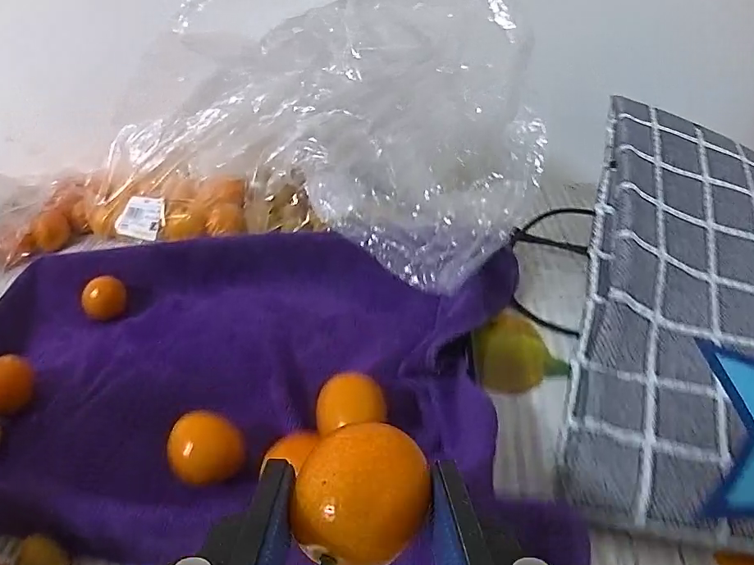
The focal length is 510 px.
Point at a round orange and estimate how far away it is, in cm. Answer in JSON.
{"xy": [358, 508], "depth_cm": 10.2}
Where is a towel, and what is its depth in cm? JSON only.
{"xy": [239, 326], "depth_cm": 30.5}
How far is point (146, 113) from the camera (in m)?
0.419
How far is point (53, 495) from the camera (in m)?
0.180
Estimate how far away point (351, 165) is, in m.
0.330
